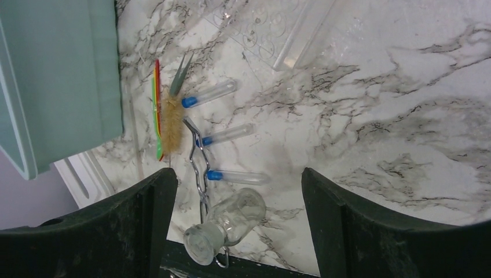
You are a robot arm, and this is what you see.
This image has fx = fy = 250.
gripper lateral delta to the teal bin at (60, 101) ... 24.3 cm to the left
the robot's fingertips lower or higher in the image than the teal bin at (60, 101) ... lower
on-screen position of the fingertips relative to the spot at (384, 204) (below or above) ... above
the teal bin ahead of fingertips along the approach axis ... 17.2 cm
